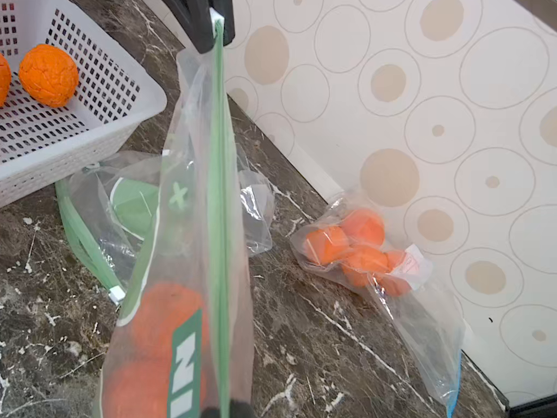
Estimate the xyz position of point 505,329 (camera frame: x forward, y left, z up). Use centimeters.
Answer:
(68.6, -38.1, -19.4)

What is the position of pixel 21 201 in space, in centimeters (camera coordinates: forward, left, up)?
(37.4, 29.1, 0.8)

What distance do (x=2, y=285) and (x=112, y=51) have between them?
1.006 feet

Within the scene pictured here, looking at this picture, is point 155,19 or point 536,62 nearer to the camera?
point 536,62

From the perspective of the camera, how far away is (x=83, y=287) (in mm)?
360

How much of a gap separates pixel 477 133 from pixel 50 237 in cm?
62.7

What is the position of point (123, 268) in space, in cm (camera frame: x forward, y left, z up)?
(37.6, 17.0, -6.0)

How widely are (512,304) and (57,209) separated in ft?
2.346

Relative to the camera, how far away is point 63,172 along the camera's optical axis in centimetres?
38.6

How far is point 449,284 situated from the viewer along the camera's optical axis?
28.28 inches

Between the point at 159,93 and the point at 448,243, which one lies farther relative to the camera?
the point at 448,243

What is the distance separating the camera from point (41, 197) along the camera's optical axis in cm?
39.0

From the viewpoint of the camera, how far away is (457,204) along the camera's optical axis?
2.195 ft

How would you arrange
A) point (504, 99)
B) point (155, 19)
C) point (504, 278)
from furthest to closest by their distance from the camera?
1. point (155, 19)
2. point (504, 278)
3. point (504, 99)

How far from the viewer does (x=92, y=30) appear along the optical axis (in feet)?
1.515

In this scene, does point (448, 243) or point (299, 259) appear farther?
point (448, 243)

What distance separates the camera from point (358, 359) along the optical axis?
1.735 feet

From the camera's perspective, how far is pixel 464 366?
2.161 feet

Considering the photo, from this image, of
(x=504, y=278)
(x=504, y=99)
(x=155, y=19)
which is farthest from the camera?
(x=155, y=19)

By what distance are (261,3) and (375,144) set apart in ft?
1.124

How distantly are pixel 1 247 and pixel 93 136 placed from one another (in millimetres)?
141

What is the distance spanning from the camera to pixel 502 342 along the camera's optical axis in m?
0.695

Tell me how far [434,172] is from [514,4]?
0.240m
